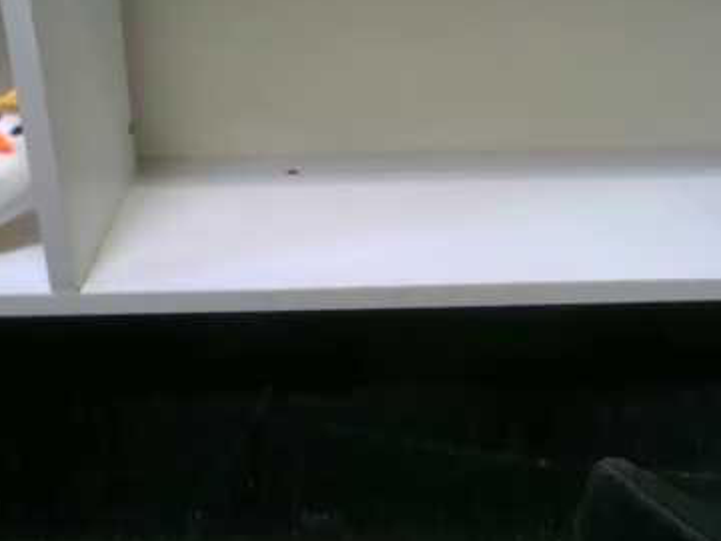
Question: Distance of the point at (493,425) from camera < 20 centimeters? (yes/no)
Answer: no

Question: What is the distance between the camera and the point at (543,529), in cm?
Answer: Its depth is about 31.5 centimeters.

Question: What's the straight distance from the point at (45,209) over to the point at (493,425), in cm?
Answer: That's roughly 26.1 centimeters.

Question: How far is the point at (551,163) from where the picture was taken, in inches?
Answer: Depth: 19.0 inches.

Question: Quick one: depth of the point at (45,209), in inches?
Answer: Its depth is about 11.0 inches.

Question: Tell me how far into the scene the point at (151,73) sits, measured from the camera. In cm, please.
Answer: 43.2 centimeters, roughly.

